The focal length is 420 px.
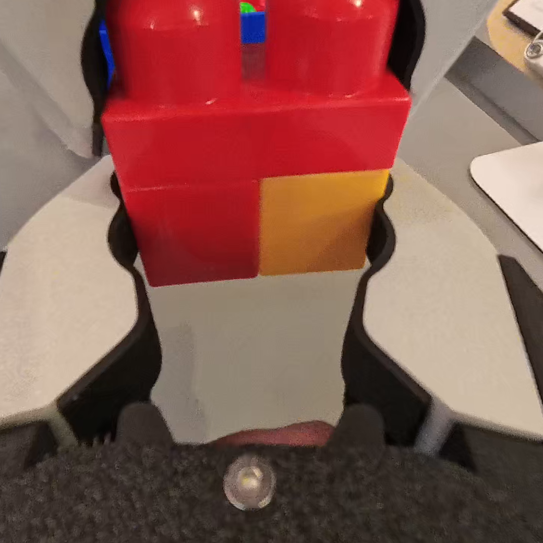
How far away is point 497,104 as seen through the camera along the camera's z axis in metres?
0.462

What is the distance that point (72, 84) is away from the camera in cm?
7.0

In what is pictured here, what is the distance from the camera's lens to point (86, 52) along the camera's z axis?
6.7cm

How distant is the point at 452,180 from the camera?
1.266ft

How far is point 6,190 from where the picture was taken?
0.314 metres

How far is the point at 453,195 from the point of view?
0.374 m

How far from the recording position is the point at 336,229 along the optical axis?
0.110 m

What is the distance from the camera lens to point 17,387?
0.216 ft

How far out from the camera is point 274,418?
26.0cm
